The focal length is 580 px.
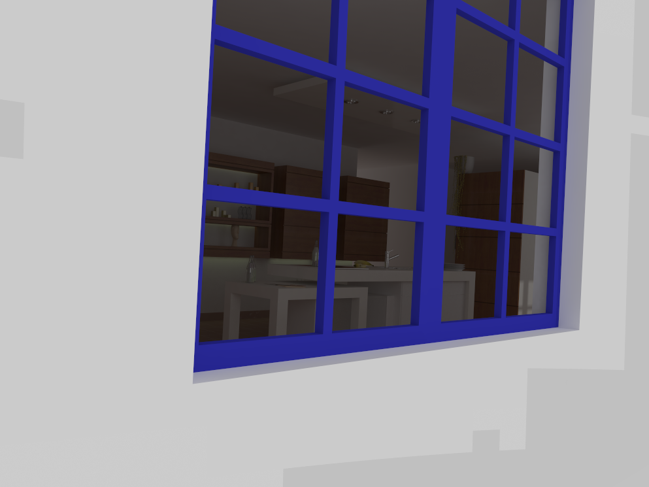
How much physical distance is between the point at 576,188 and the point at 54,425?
204 cm

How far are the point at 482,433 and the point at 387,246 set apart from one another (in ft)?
28.7

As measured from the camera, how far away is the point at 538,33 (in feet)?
12.8

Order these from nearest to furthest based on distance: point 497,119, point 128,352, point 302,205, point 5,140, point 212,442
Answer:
point 5,140 → point 128,352 → point 212,442 → point 302,205 → point 497,119

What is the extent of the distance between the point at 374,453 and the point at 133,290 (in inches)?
30.9

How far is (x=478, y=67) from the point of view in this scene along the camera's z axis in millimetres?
4678

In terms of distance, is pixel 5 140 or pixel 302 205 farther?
pixel 302 205

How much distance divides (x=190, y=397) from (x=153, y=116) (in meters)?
0.53

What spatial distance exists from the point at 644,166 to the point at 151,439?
2522mm

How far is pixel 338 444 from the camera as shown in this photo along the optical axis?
139 centimetres

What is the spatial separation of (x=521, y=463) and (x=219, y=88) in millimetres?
4732

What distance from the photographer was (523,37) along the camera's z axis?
2073mm

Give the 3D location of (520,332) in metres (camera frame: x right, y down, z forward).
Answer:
(0.71, 0.32, 2.11)

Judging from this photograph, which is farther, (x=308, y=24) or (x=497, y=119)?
(x=497, y=119)

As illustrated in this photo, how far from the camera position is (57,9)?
36.5 inches

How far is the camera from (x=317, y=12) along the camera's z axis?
3.75 meters

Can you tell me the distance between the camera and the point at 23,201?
2.96ft

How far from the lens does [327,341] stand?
146cm

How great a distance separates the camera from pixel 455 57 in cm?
447

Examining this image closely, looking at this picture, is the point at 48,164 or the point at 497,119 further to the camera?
the point at 497,119

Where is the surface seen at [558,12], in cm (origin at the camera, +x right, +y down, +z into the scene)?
(96, -95, 238)

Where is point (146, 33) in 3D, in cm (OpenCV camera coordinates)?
(-32, -37, 103)

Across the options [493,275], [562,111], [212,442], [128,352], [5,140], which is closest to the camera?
[5,140]
